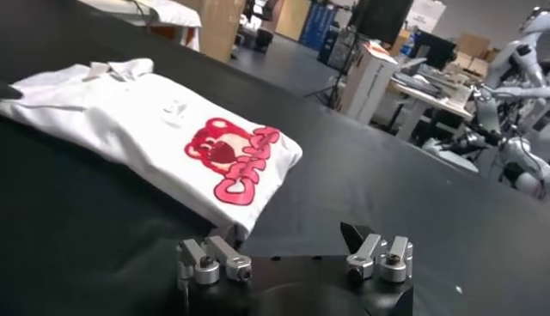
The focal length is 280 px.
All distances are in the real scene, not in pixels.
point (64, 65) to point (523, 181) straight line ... 2039 mm
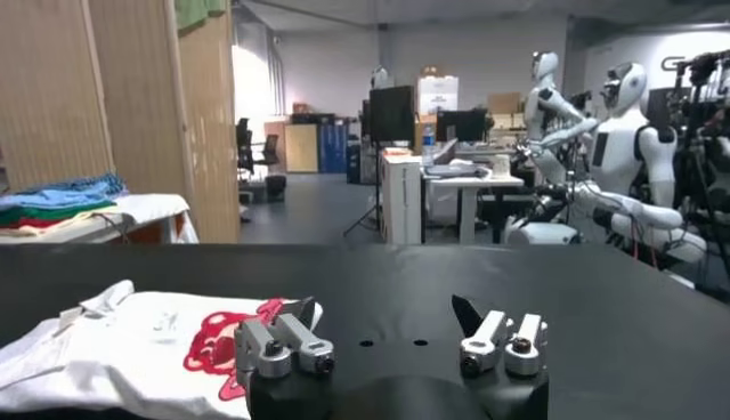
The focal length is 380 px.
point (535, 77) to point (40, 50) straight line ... 3081 mm
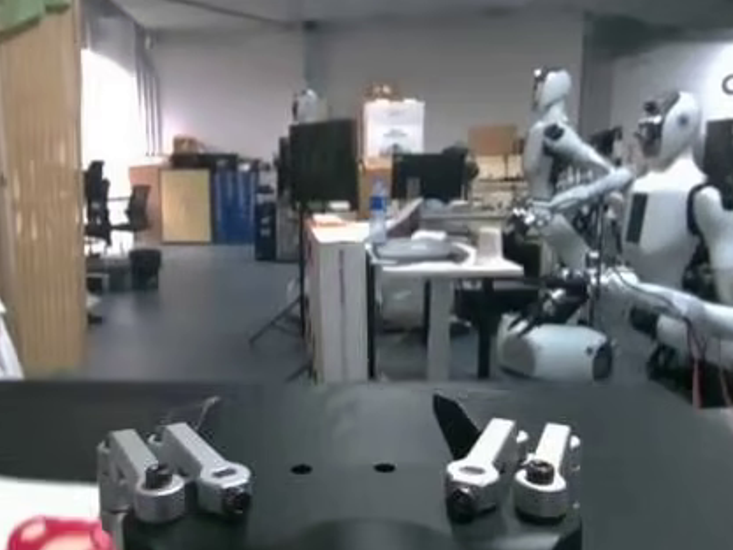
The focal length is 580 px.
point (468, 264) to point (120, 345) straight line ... 2679 mm
